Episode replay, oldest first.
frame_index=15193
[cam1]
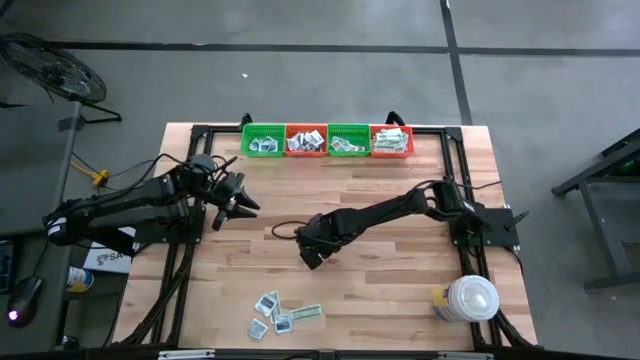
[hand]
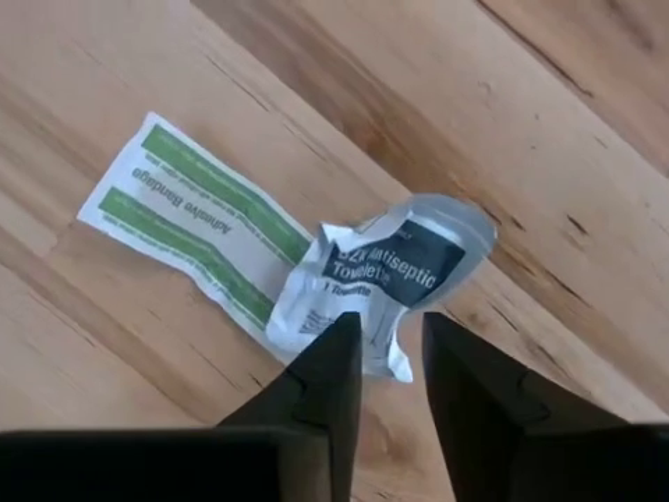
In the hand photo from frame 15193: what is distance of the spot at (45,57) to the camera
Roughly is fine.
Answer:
13 cm.
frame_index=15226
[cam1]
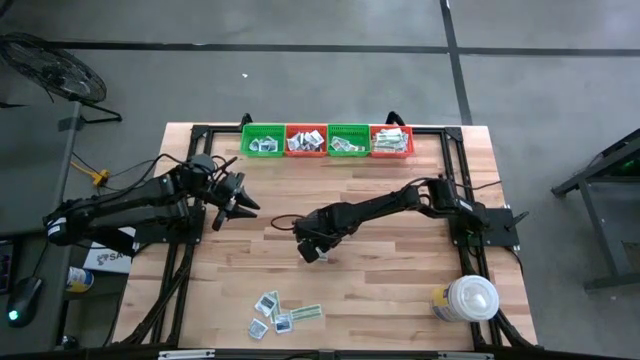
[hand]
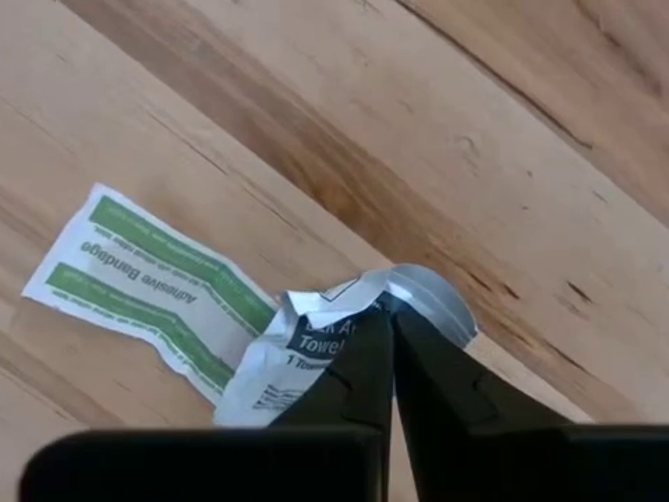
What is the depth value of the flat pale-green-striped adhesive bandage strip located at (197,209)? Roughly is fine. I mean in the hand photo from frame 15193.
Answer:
13 cm.
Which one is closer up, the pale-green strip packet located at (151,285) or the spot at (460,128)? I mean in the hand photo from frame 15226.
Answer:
The spot at (460,128).
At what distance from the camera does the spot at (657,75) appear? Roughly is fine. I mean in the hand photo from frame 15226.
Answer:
8 cm.
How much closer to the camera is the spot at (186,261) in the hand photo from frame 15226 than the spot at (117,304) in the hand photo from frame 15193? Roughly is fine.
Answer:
3 cm.
